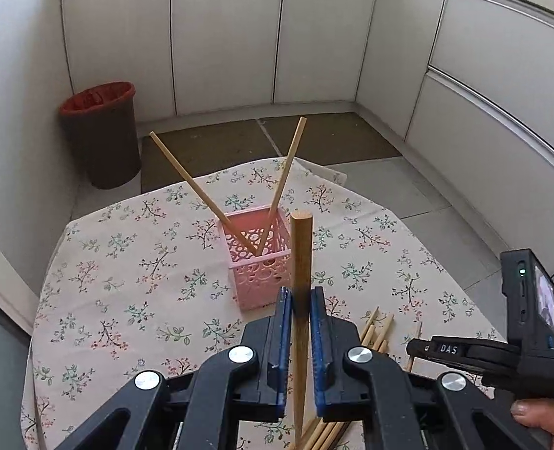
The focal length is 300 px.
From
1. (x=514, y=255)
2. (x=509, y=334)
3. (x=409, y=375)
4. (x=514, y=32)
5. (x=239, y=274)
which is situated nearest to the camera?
(x=409, y=375)

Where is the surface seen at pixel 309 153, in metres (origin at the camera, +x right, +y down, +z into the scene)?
(0.120, -0.267, 1.096)

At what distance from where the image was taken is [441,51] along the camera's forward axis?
742 mm

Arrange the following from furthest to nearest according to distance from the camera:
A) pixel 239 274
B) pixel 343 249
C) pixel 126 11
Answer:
pixel 126 11 → pixel 343 249 → pixel 239 274

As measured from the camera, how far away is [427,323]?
351 millimetres

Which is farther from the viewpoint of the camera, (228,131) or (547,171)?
(228,131)

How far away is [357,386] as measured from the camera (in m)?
0.070

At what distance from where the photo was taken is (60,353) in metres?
0.288

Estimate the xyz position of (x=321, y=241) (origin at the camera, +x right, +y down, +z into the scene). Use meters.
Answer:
(0.067, 0.024, 0.448)

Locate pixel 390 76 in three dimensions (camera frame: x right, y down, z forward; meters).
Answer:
(0.434, -0.586, 1.022)

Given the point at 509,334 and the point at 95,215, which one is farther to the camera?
the point at 95,215

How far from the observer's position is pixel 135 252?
410 millimetres

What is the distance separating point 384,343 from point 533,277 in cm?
21.2

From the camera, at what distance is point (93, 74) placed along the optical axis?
0.838 meters

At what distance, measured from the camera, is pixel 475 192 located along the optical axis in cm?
78.8

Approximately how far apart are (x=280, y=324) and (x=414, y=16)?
3.741ft

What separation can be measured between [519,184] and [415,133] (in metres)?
0.460

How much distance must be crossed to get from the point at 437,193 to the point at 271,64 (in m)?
0.801

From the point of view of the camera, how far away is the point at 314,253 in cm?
43.2

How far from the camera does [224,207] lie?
0.475 m

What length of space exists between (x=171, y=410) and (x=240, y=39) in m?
1.146

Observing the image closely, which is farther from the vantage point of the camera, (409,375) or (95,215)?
(95,215)

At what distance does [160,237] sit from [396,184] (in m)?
0.840
